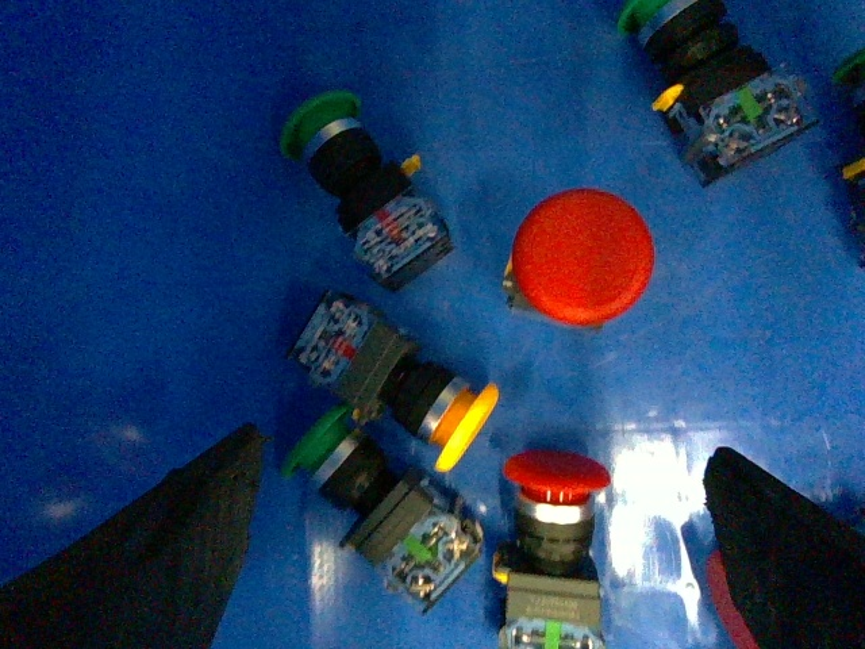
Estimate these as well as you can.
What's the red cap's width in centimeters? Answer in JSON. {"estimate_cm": 3.6}
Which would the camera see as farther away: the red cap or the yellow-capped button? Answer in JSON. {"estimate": "yellow-capped button"}
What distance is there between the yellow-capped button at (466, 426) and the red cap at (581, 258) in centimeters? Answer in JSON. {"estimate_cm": 7.3}
